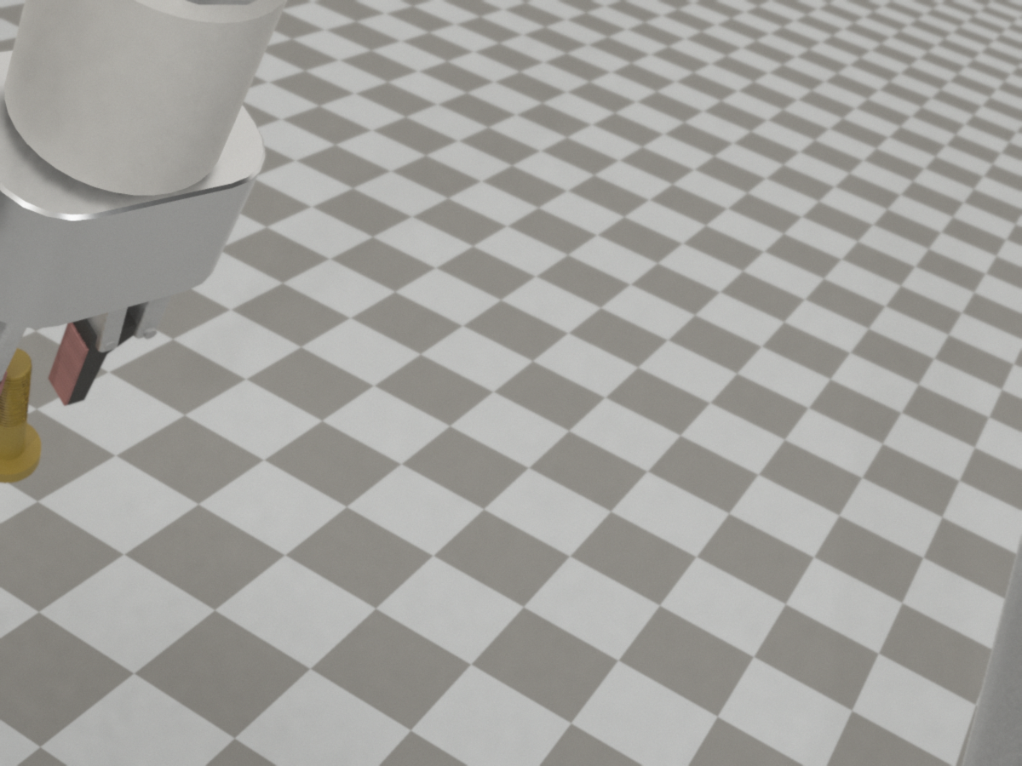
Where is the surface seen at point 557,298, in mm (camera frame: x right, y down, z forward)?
(30, -55, 888)

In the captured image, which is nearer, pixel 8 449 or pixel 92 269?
pixel 92 269

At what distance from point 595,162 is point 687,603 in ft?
1.743

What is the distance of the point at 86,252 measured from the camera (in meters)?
0.354

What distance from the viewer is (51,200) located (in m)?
0.340

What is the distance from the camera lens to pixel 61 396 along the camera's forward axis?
472 mm

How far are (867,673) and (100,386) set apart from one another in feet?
1.310

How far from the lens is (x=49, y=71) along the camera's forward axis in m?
0.323

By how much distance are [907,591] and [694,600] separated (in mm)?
128

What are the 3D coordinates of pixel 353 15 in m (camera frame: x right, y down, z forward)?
(-0.145, -0.338, 1.258)

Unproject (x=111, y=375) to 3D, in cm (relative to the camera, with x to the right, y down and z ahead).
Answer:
(-20.2, -0.4, 69.4)

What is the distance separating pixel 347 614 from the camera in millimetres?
591

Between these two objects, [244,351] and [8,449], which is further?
[244,351]

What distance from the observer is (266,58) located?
1114 mm

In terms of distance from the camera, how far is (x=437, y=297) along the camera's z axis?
0.849 meters

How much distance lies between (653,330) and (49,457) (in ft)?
1.322

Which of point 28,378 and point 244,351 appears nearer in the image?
point 28,378

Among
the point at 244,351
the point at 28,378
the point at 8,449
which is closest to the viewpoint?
the point at 28,378

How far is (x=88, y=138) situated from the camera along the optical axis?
0.332m

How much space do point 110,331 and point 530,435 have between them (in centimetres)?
33.8

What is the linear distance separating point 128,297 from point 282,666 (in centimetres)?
21.9

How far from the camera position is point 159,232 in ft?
1.206

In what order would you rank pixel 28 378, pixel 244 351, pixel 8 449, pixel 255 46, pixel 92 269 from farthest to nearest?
pixel 244 351 > pixel 8 449 > pixel 28 378 > pixel 92 269 > pixel 255 46
